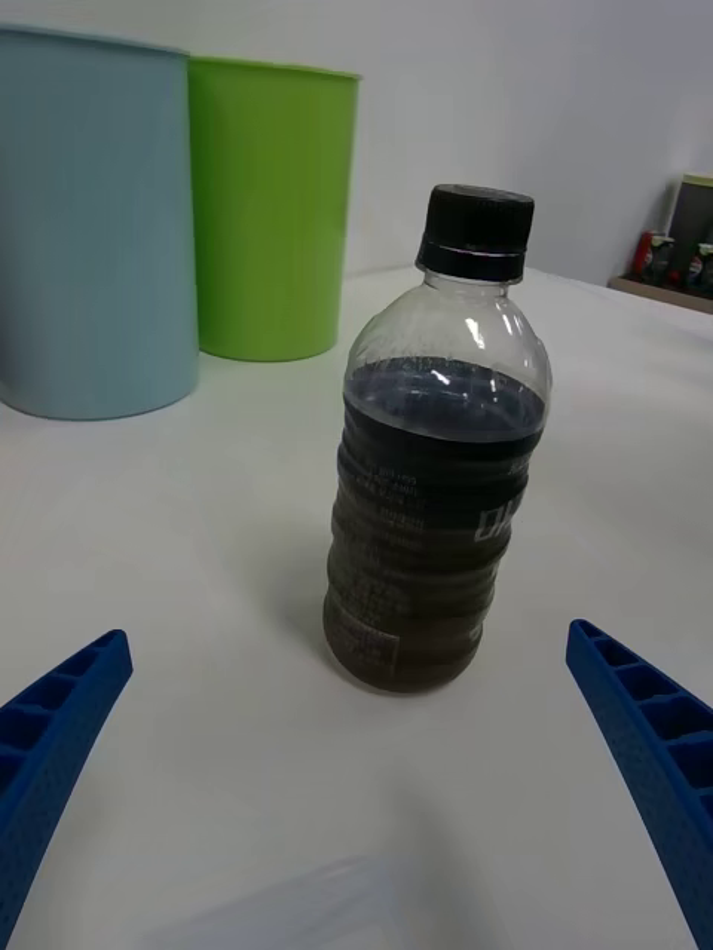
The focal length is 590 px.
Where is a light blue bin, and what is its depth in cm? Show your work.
Pixel: (97, 278)
Opposite edges: (98, 39), (98, 417)
Apparent span = 417 − 39 = 378 px
Physical span ≈ 21.9 cm
Depth = focal length × physical span ÷ apparent span = 590 × 21.9 ÷ 378 = 34.2 cm
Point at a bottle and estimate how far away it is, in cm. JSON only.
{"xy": [444, 410], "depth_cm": 16.9}
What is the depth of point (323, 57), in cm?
60.4
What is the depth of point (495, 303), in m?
0.170
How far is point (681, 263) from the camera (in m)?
1.459
